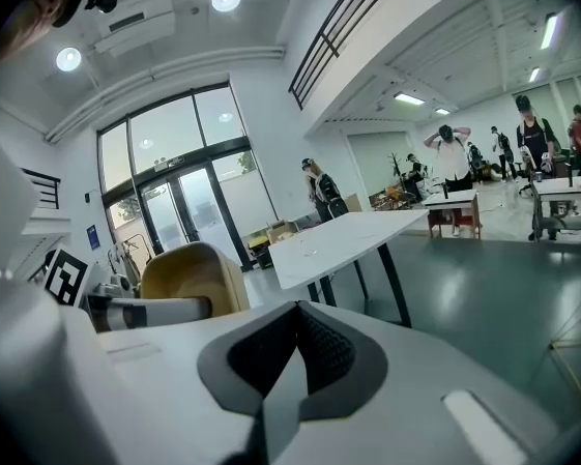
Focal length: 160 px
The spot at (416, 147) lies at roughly 400 cm from the camera.
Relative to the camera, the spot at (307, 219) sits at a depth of 284 cm.
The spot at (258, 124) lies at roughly 294 cm from the camera.
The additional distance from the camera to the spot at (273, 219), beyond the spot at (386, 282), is 203 cm.
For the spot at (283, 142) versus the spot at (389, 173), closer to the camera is the spot at (283, 142).
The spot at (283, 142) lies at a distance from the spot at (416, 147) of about 464 cm.
